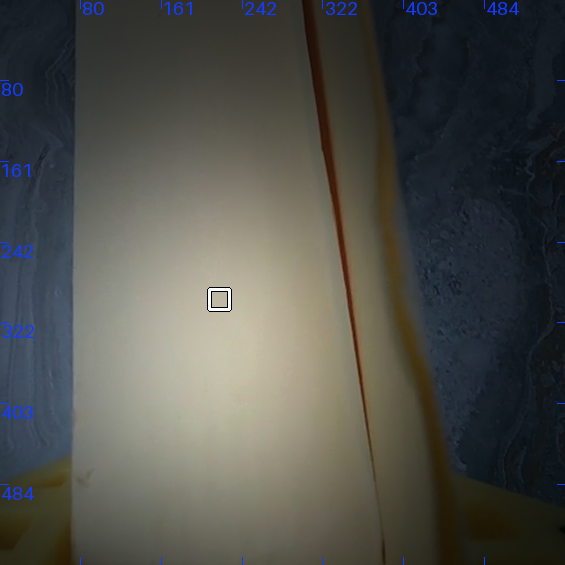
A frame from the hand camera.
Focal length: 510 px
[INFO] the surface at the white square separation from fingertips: 40 millimetres
